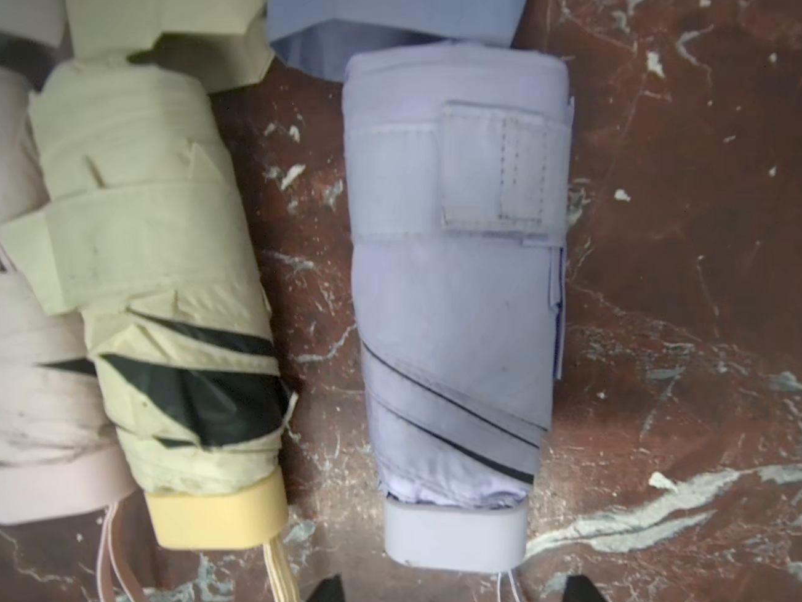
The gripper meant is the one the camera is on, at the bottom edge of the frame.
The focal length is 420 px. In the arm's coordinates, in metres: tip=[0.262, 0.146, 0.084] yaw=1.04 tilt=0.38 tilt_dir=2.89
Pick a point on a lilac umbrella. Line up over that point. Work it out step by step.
Lilac umbrella: at (455, 319)
Going straight down, the gripper lands at: (468, 505)
Offset right in the image ≈ -0.004 m
Offset up in the image ≈ 0.060 m
Image right, in the arm's axes = (cos(yaw), sin(yaw)) = (cos(1.04), sin(1.04)) = (0.506, 0.862)
Image up, in the arm's axes = (-sin(yaw), cos(yaw)) = (-0.862, 0.506)
Move = offset right × image right + offset up × image up = -0.004 × (0.506, 0.862) + 0.060 × (-0.862, 0.506) = (-0.054, 0.027) m
Target = tip + move = (0.262, 0.146) + (-0.054, 0.027) = (0.208, 0.173) m
Length of the move = √((-0.054)² + 0.027²) = 0.060 m
Lined up before moving (within 0.02 m)? 0.060 ≥ 0.02, so no
